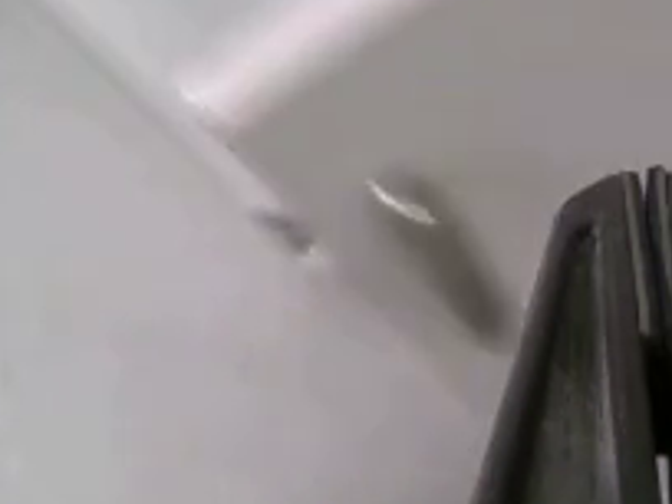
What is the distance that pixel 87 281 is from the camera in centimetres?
126.4

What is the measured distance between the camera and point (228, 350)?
118.2 cm

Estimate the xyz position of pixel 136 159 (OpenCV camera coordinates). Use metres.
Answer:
(-0.214, -0.104, 1.293)

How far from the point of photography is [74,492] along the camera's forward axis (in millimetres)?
1186

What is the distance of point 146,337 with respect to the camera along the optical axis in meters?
1.22

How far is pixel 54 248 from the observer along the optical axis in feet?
4.23

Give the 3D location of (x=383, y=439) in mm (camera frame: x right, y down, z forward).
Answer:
(51, 187, 1098)

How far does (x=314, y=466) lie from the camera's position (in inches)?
43.79

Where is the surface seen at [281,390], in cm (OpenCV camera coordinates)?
(-5.0, 14.1, 115.0)

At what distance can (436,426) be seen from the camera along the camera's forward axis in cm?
108.4

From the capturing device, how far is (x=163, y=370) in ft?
3.94

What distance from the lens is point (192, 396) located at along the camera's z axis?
1179 millimetres
